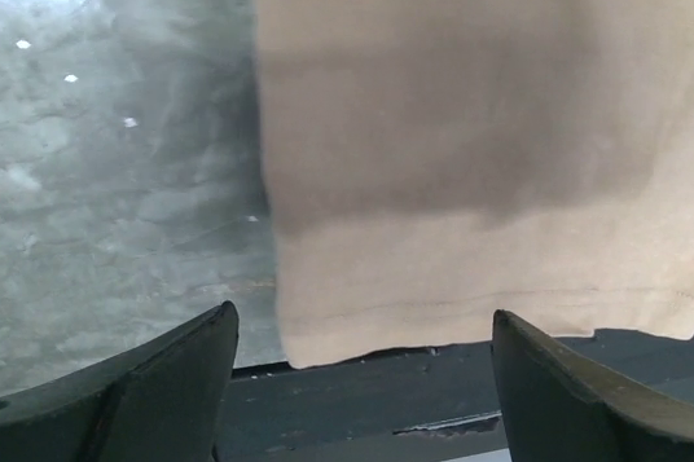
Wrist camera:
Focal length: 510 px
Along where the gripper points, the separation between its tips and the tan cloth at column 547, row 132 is 2 in.
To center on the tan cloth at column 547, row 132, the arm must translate right.
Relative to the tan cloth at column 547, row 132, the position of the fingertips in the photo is lower.
